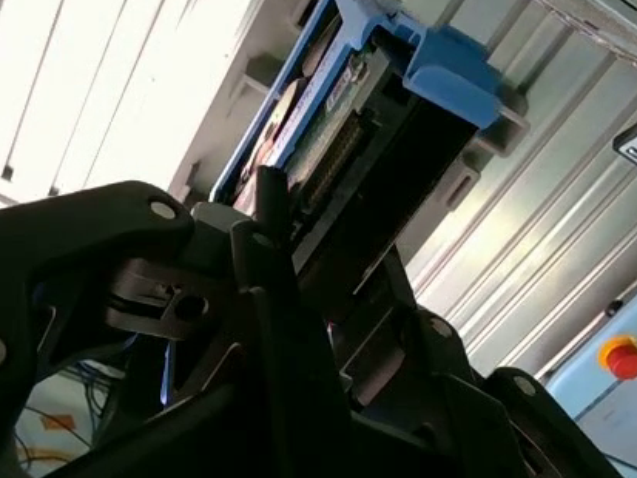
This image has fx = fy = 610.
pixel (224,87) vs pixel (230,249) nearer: pixel (230,249)
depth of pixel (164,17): 43.5 centimeters
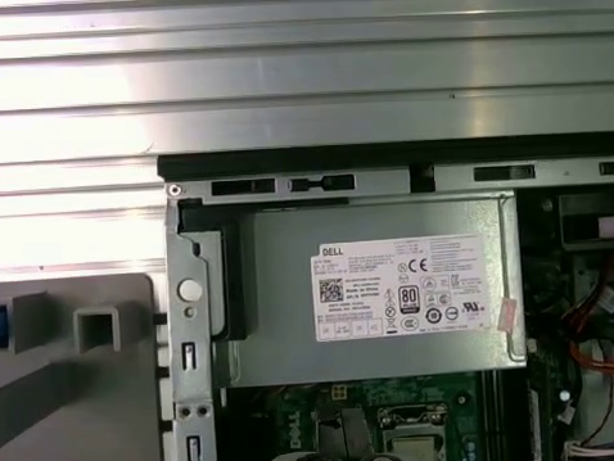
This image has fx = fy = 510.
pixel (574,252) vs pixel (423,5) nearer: pixel (574,252)
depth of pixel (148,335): 37.3 centimeters
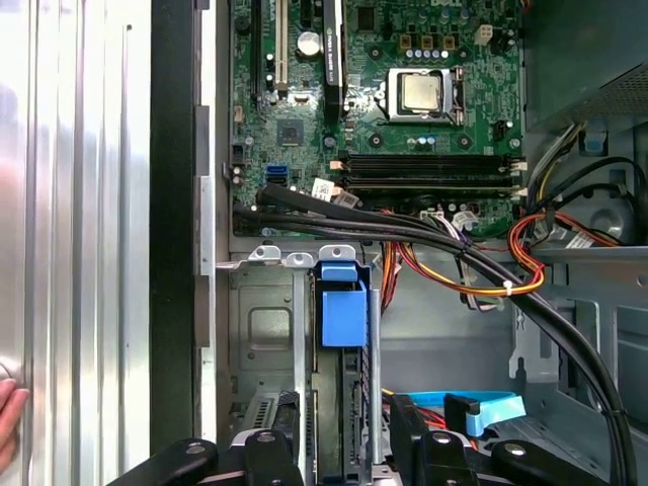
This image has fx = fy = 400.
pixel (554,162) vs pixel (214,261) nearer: pixel (214,261)
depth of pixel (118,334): 34.1 centimeters
